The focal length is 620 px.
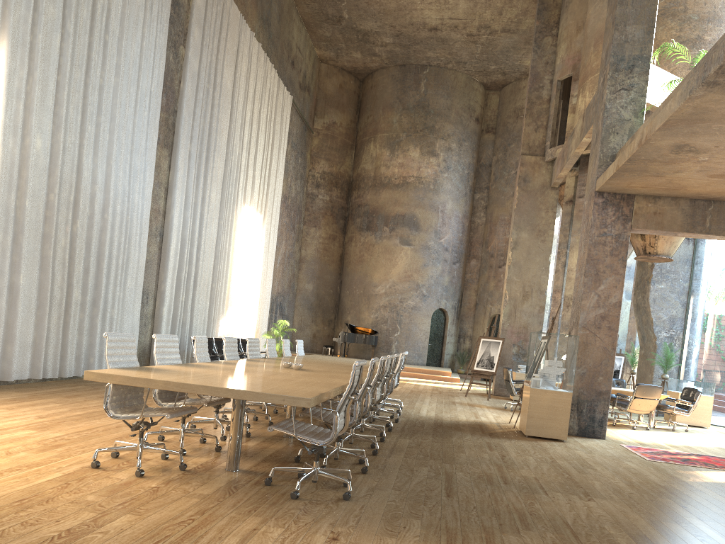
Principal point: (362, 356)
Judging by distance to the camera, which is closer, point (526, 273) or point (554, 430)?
point (554, 430)

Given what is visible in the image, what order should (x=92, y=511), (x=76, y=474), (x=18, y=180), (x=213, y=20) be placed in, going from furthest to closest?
(x=213, y=20), (x=18, y=180), (x=76, y=474), (x=92, y=511)

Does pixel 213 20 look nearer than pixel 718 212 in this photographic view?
No

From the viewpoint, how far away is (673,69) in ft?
40.1

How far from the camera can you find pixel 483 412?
1197 cm

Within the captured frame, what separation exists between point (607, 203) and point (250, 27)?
37.2ft

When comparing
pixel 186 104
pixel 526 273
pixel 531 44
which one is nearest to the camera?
pixel 186 104

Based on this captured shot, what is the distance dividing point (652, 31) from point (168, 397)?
29.9ft

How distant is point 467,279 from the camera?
25.2 meters

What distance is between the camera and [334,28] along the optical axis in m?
21.3

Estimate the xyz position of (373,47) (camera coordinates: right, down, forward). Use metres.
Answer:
(0.39, -11.08, 22.37)

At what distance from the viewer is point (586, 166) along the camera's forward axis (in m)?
15.6

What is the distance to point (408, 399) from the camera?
42.3 ft

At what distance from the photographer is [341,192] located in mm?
25100

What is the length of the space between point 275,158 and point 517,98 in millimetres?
10384

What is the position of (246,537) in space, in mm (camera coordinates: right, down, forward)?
(-657, 1025, 3510)

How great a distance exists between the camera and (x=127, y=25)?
10.3 meters

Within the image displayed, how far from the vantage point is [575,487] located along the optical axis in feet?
19.3

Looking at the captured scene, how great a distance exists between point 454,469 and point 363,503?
1.86 m

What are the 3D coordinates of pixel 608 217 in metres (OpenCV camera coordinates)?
(3.85, -2.17, 9.72)

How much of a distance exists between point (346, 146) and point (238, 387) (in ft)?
73.9

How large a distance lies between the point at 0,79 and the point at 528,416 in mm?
8219

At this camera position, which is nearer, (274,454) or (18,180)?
(274,454)
